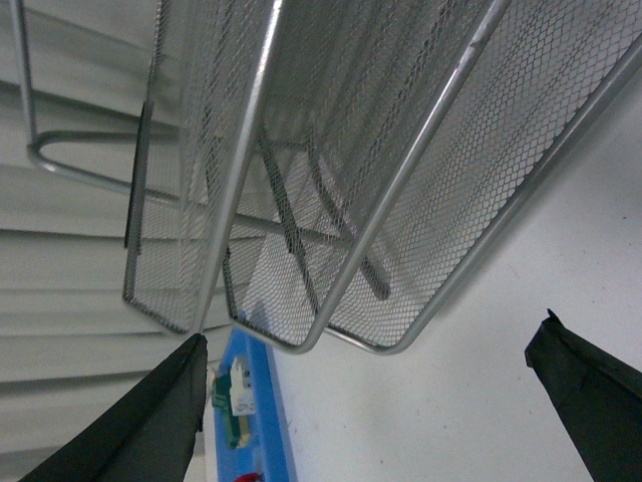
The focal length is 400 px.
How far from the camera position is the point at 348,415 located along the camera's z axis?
364 mm

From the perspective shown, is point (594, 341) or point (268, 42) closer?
point (268, 42)

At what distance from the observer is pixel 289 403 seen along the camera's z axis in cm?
48.9

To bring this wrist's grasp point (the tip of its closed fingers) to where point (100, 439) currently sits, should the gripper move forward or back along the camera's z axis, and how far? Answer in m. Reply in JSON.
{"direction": "back", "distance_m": 0.034}

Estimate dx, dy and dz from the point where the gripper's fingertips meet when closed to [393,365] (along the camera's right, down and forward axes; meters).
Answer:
(0.048, 0.070, 0.208)

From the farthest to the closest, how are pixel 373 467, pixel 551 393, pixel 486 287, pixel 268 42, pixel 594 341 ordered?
1. pixel 373 467
2. pixel 486 287
3. pixel 594 341
4. pixel 268 42
5. pixel 551 393

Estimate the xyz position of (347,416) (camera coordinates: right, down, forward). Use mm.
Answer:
(24, 156, 365)

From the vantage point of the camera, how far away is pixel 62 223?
48.3 cm

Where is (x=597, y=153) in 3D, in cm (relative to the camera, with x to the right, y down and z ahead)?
(12.6, -4.2, 18.1)

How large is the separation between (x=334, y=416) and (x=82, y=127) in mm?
395

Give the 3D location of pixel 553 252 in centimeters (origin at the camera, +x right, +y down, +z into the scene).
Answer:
(11.5, 0.3, 19.8)

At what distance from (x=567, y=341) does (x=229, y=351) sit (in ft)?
2.099

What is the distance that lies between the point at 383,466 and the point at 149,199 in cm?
27.0

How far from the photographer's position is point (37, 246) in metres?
0.492

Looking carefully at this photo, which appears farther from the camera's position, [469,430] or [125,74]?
[125,74]

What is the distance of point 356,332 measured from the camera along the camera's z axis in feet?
0.853

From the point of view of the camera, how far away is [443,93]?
13.0 centimetres

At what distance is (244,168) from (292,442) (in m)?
0.424

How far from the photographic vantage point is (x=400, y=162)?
14.7 cm

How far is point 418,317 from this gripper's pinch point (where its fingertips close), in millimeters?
131

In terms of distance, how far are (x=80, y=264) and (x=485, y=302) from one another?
512mm

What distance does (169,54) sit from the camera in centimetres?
40.4

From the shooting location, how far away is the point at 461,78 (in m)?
0.126

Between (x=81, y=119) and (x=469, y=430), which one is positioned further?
(x=81, y=119)

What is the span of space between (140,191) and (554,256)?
0.271m

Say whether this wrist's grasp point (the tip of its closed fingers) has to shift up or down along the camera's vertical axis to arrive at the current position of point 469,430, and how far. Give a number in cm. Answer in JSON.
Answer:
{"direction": "down", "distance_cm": 8.7}

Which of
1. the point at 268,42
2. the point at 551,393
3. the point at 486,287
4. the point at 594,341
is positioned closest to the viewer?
the point at 551,393
